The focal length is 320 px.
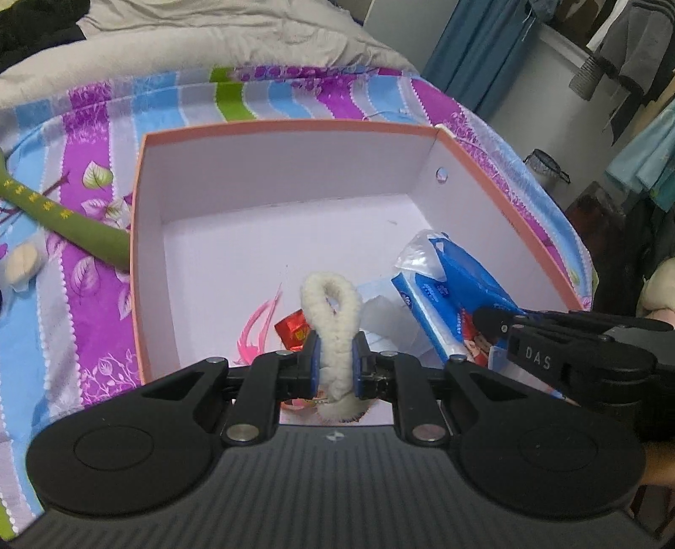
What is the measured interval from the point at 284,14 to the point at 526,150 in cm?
189.2

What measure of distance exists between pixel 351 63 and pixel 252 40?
230 millimetres

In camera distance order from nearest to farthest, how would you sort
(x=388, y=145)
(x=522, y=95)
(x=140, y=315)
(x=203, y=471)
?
(x=203, y=471) → (x=140, y=315) → (x=388, y=145) → (x=522, y=95)

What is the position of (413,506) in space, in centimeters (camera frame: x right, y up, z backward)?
(1.2, -3.8, -3.9)

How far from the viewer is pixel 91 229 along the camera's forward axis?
0.255 m

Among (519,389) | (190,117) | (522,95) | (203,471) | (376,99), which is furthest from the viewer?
(522,95)

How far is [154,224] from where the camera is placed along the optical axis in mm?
250

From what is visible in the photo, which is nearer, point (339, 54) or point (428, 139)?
point (428, 139)

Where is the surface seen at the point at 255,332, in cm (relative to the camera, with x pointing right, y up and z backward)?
(-7.3, -5.9, -27.3)

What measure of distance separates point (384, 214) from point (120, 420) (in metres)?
0.383

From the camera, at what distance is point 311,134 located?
29.7 centimetres

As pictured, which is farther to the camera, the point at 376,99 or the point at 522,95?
the point at 522,95

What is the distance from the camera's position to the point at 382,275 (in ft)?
1.146

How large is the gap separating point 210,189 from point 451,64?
2.290 meters

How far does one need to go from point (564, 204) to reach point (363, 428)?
230.3 cm

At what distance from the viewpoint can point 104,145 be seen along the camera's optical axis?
33.6cm

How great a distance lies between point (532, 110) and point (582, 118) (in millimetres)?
377

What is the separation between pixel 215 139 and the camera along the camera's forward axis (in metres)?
0.258

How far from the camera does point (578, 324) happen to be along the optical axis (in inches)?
6.11

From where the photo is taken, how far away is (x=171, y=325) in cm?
24.5

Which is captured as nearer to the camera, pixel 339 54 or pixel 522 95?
pixel 339 54

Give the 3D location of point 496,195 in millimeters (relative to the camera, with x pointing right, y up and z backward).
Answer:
(171, 76, -302)

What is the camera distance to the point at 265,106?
18.77 inches
